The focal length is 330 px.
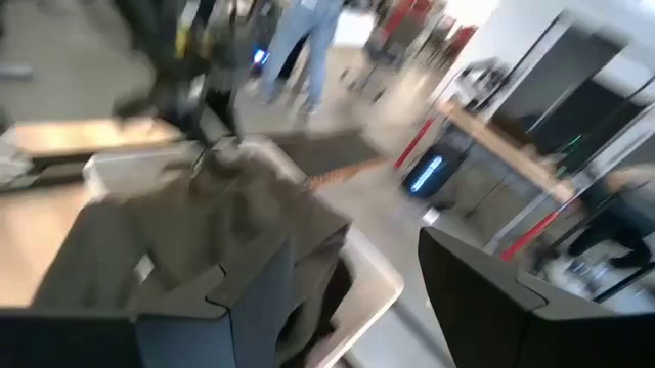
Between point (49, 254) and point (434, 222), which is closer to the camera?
point (49, 254)

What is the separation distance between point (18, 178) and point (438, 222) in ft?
8.040

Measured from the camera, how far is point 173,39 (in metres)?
0.343

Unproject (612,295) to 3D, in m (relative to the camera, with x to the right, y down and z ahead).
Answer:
(2.554, 1.005, 2.912)

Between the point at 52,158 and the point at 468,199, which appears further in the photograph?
the point at 468,199

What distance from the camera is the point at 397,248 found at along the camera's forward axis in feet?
6.824

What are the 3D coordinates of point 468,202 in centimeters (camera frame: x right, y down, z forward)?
(124.4, 17.0, 288.7)

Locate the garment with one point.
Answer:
(205, 225)

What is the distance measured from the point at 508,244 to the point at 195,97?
2943mm

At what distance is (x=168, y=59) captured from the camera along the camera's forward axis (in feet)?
1.131

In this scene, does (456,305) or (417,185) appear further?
(417,185)

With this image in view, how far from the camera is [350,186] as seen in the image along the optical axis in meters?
2.385

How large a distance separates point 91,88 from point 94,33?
2.505 ft

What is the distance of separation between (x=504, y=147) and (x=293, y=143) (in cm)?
160.2

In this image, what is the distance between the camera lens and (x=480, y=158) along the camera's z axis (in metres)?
2.785

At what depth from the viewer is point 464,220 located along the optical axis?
2798 mm

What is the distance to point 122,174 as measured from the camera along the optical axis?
17.50 inches

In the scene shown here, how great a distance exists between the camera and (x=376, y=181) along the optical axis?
2617 millimetres
